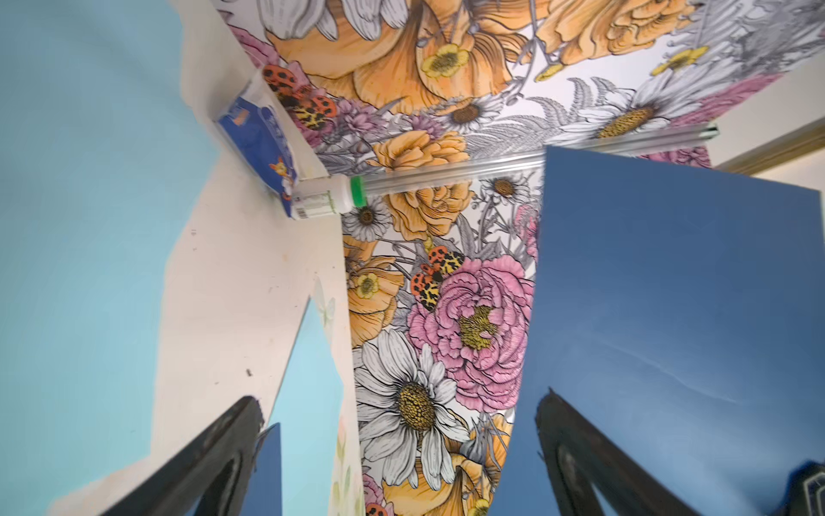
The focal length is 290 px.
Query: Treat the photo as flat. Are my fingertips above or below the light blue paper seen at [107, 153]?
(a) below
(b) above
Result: a
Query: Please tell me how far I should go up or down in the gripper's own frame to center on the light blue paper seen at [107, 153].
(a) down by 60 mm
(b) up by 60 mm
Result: b
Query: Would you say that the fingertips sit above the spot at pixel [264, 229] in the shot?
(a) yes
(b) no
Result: b
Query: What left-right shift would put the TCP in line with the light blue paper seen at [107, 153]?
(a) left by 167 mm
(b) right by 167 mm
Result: a
